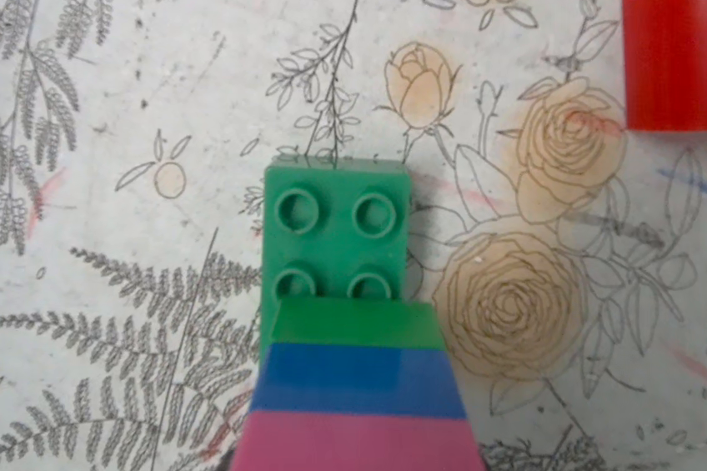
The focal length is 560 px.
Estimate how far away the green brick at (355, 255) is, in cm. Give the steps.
True size ≈ 3.1 cm
Opposite edges: (263, 252), (405, 257)
Size in the image = √((405 - 263)² + (257 - 252)²) = 142 px
Depth = focal length × true size / size in the image = 560 × 3.1 / 142 = 12.2 cm
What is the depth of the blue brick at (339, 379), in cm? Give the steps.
True size ≈ 3.1 cm
Opposite edges: (259, 376), (455, 384)
Size in the image = √((455 - 259)² + (384 - 376)²) = 196 px
Depth = focal length × true size / size in the image = 560 × 3.1 / 196 = 8.9 cm
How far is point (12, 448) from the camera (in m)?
0.150
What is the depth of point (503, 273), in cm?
14.2
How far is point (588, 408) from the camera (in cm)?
14.6
